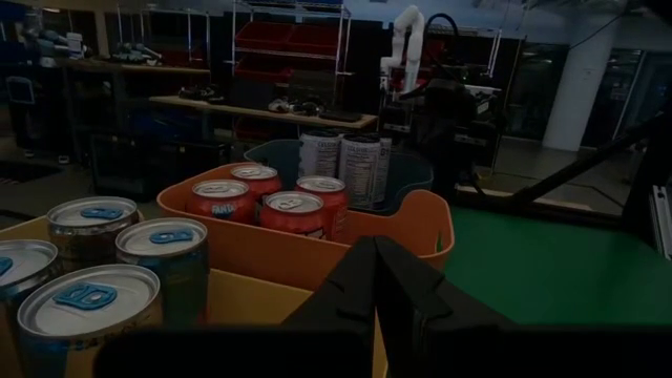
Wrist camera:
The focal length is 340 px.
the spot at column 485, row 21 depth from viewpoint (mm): 4243
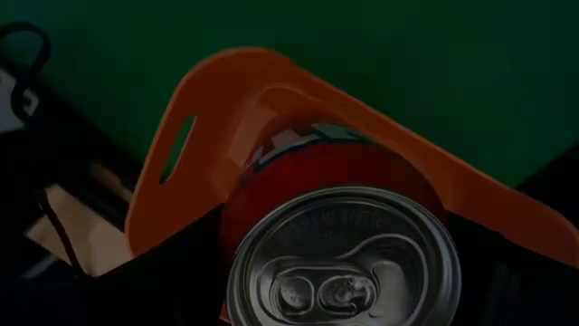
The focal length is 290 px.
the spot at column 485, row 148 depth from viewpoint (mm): 298
